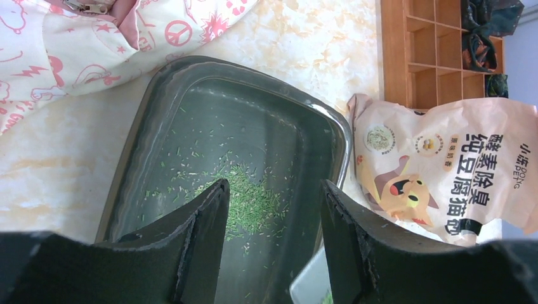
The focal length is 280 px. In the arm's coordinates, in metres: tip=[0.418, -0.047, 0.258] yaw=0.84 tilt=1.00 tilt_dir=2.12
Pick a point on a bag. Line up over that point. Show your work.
Bag: pixel (447, 164)
Where the gripper would land: (199, 177)
Offset right in the image ≈ 0.315 m
Offset up in the image ≈ 0.018 m
Image right, in the arm's axes = (cos(yaw), sin(yaw)) = (cos(0.84), sin(0.84)) = (0.667, 0.745)
Image up, in the arm's axes = (-sin(yaw), cos(yaw)) = (-0.745, 0.667)
Move = offset right × image right + offset up × image up = 0.315 × (0.667, 0.745) + 0.018 × (-0.745, 0.667) = (0.197, 0.247) m
Target = tip + move = (0.418, -0.047) + (0.197, 0.247) = (0.615, 0.200) m
Length of the move = √(0.197² + 0.247²) = 0.316 m
Lined up to begin with (within 0.02 m)? 0.316 ≥ 0.02, so no
